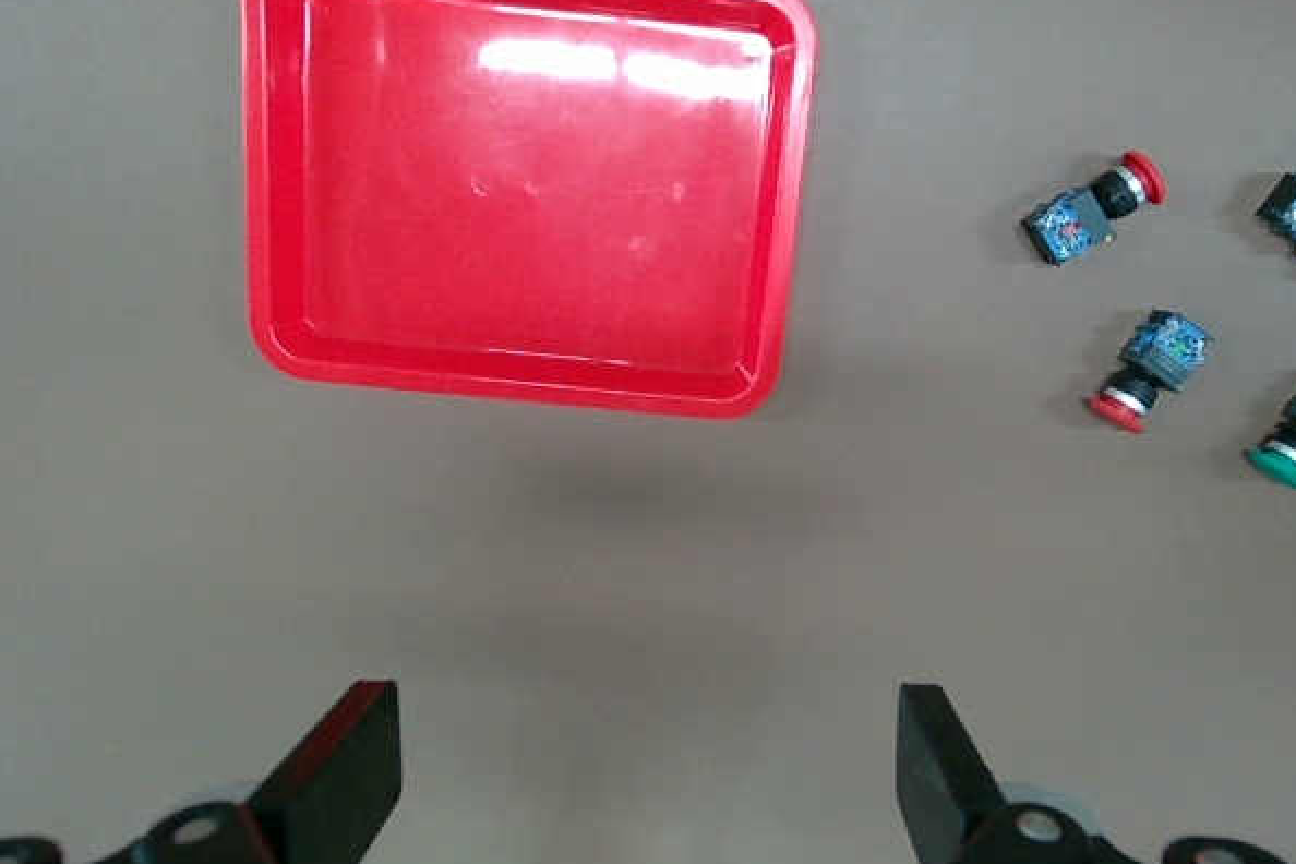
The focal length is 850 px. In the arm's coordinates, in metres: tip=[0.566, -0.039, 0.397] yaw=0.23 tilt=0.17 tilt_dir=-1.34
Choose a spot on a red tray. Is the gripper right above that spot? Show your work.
Red tray: pixel (522, 164)
Going straight down, the gripper lands at: (688, 320)
Offset right in the picture ≈ -0.102 m
Offset up in the picture ≈ 0.101 m
Picture right, in the arm's axes = (cos(yaw), sin(yaw)) = (cos(0.23), sin(0.23)) = (0.974, 0.228)
Picture up, in the arm's axes = (-sin(yaw), cos(yaw)) = (-0.228, 0.974)
Move = offset right * picture right + offset up * picture up = -0.102 * (0.974, 0.228) + 0.101 * (-0.228, 0.974) = (-0.122, 0.075) m
Target = tip + move = (0.566, -0.039) + (-0.122, 0.075) = (0.444, 0.036) m
Length of the move = sqrt((-0.122)^2 + 0.075^2) = 0.143 m
Lined up (within 0.02 m)? 0.143 >= 0.02, so no
